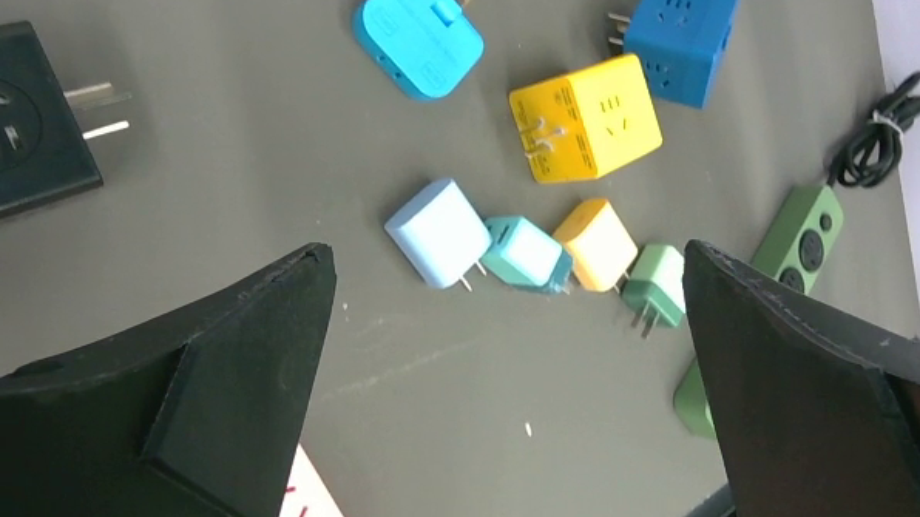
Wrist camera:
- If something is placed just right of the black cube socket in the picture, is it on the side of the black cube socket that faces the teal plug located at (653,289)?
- yes
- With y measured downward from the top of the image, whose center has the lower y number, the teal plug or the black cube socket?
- the black cube socket
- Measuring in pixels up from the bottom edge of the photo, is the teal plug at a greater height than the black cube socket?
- no
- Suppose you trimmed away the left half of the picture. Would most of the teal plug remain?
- yes
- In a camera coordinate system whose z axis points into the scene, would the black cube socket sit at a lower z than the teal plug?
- yes
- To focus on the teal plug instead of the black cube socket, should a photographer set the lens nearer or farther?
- farther
